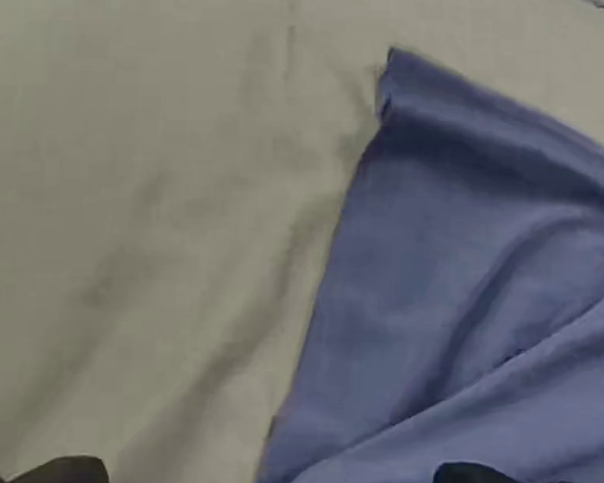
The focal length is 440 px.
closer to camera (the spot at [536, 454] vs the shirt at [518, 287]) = The spot at [536, 454]
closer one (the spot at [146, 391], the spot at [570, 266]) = The spot at [146, 391]
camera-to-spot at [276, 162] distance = 9.1 inches
